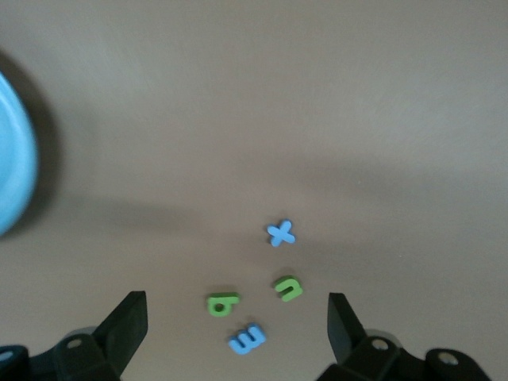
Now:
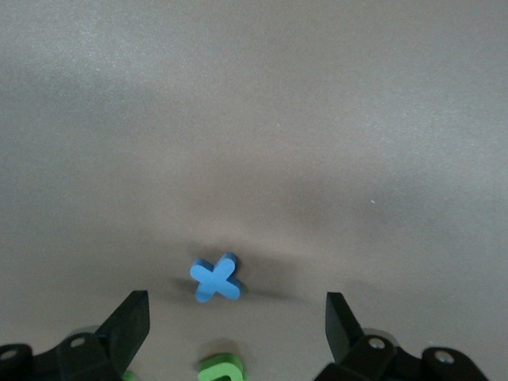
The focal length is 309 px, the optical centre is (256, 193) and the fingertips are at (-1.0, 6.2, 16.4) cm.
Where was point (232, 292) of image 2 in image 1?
[291, 239]
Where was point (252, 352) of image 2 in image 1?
[303, 273]
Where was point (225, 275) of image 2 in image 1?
[286, 230]
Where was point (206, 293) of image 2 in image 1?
[277, 241]
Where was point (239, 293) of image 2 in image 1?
[294, 239]
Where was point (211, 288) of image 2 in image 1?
[280, 238]
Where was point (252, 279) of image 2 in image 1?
[299, 231]
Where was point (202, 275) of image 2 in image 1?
[274, 231]
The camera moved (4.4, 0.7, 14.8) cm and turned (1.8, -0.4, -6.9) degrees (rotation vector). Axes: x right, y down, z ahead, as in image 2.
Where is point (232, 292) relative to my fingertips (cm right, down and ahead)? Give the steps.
Same point in image 1: (291, 239)
Lens distortion: small
With the camera's turn undone = (291, 239) rotated by (-1.8, 0.4, 6.9) degrees = (287, 253)
Disparity in x = 287 - 232 = 55 px
Pixels from centre = 287 - 256 = 31 px
Depth = (focal length * move right - pixels from centre * move ahead) / disparity = (309 * 4.4 - 31 * 14.8) / 55 = (1359.6 - 458.8) / 55 = 900.8 / 55 = 16.4 cm
Right of the camera = (x - centre x) * depth / focal length = (232 - 256) * 16.4 / 309 = -1.3 cm
Down from the camera = (y - centre y) * depth / focal length = (292 - 193) * 16.4 / 309 = 5.3 cm
From the fingertips = (right, down, depth) - fingertips = (-1.3, 5.3, 16.4) - (-1.0, 6.2, 16.4) = (-0.3, -0.9, 0.0) cm
Between the fingers? yes
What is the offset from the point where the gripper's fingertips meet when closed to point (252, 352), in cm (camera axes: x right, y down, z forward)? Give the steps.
Same point in image 1: (303, 273)
Lens distortion: small
With the camera's turn undone = (303, 273) rotated by (-1.8, 0.4, 6.9) degrees = (295, 289)
Disparity in y = 289 - 352 = -63 px
Pixels from centre = 289 - 193 = 96 px
Depth = (focal length * move down - pixels from centre * move ahead) / disparity = (309 * 0.7 - 96 * 14.8) / (-63) = (216.3 - 1420.8) / (-63) = -1204.5 / (-63) = 19.1 cm
Right of the camera = (x - centre x) * depth / focal length = (252 - 256) * 19.1 / 309 = -0.2 cm
Down from the camera = (y - centre y) * depth / focal length = (352 - 193) * 19.1 / 309 = 9.8 cm
From the fingertips = (right, down, depth) - fingertips = (-0.2, 9.8, 19.1) - (-1.0, 6.2, 16.4) = (0.8, 3.6, 2.7) cm
Between the fingers? no
